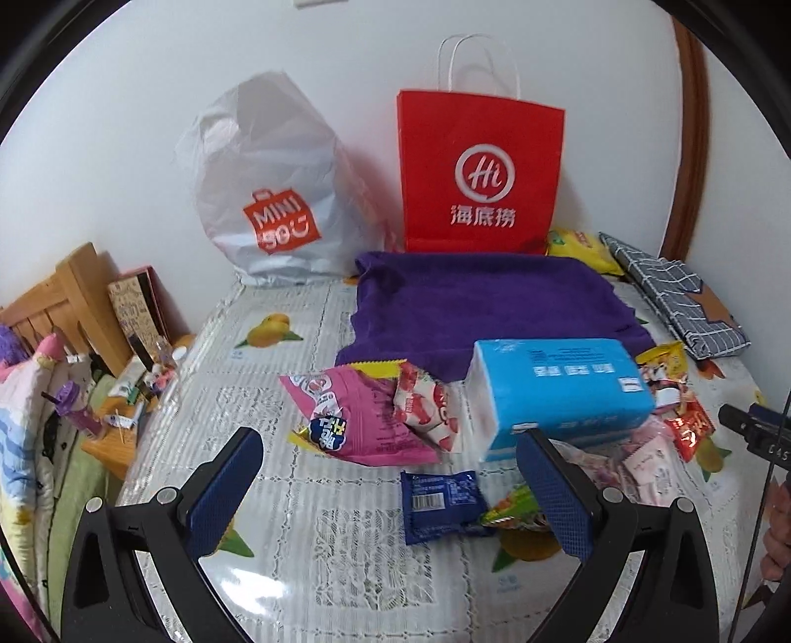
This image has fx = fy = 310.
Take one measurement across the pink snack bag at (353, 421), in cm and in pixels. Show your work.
Actual size: about 6.2 cm
Edge pixels: (316, 444), (392, 399)
Size in pixels = sqrt((392 - 316)^2 + (444 - 399)^2) = 88 px
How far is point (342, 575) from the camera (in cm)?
15.3
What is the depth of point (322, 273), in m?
0.432
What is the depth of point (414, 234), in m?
0.423
